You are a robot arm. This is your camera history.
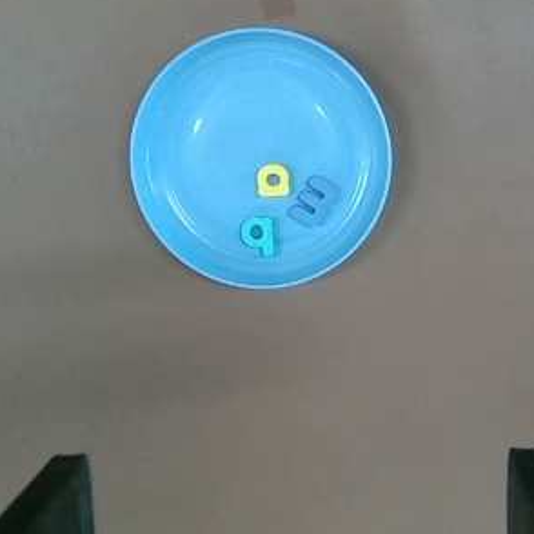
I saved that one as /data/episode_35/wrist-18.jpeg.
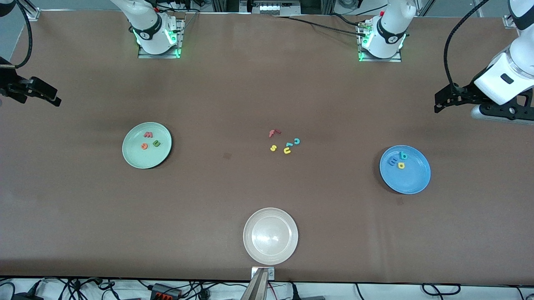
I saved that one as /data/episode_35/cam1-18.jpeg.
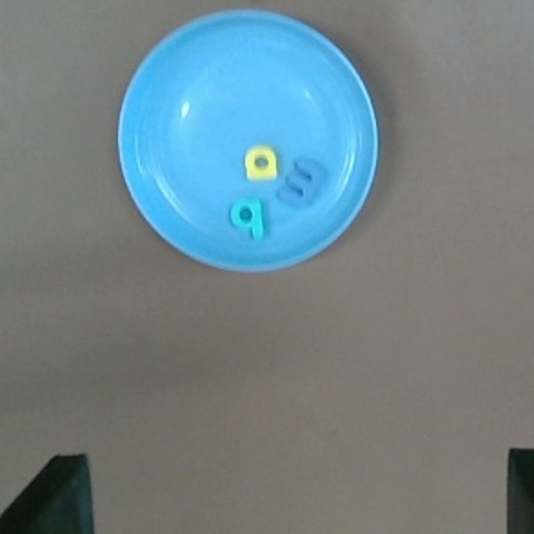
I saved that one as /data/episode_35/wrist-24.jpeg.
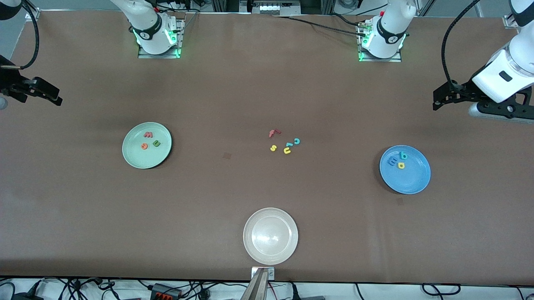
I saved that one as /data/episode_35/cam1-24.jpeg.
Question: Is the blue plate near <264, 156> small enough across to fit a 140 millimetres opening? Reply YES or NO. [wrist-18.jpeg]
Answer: NO.

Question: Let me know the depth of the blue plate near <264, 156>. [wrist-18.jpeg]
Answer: 550 millimetres.

